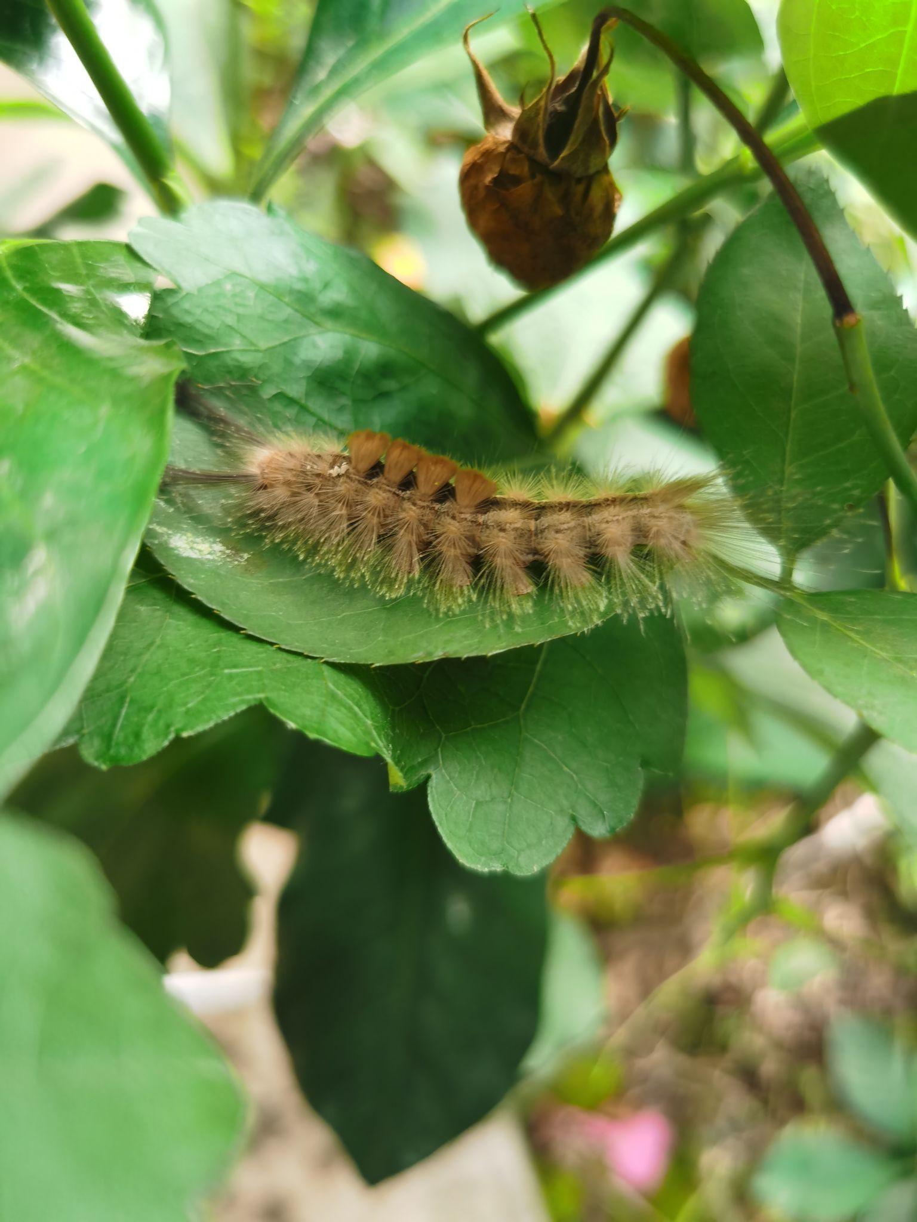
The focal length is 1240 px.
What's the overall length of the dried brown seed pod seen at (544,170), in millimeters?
That's around 19 mm.
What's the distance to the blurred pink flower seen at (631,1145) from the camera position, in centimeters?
It's about 18 cm away.
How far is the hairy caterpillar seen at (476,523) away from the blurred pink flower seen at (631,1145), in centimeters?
My estimate is 12 cm.
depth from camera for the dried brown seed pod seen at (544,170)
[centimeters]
8 cm or so.
